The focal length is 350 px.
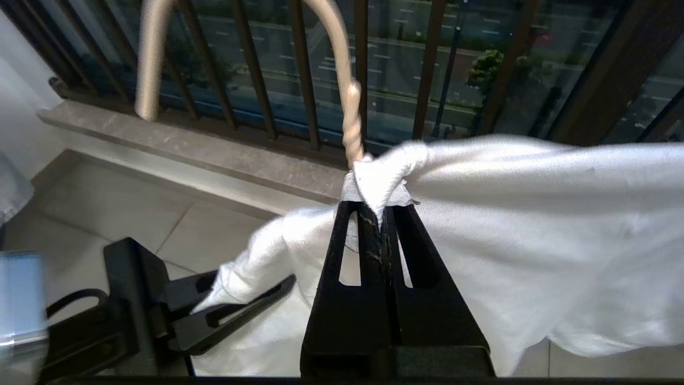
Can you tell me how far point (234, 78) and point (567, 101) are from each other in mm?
767

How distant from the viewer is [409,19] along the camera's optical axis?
614mm

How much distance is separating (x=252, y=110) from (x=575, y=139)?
2.603ft

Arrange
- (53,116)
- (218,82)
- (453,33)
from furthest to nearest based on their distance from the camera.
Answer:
(53,116) > (218,82) > (453,33)

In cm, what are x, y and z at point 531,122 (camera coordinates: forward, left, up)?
(70.8, -38.2, 14.9)

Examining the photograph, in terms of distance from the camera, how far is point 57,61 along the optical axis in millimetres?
1157

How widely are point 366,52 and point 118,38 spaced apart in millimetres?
730

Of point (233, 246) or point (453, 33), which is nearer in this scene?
point (453, 33)

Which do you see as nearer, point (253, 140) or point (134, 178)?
point (253, 140)

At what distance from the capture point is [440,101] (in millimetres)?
734

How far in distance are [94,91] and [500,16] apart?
1294 millimetres

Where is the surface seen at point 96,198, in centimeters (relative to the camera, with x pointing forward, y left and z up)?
(132.0, 94.9, -1.0)

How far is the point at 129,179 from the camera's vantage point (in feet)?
4.484

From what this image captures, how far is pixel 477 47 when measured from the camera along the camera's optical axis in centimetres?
61.1

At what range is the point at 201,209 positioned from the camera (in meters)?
1.256

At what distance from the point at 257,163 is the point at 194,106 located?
271 millimetres

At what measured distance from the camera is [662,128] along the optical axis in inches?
22.27

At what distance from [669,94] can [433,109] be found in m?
0.386

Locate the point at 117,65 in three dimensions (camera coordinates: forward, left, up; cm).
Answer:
(107.4, 70.9, 40.6)

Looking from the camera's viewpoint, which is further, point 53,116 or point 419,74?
point 53,116

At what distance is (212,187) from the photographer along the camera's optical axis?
1.256 meters

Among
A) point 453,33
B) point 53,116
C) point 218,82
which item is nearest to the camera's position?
point 453,33

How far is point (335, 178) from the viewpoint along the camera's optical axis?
0.935m
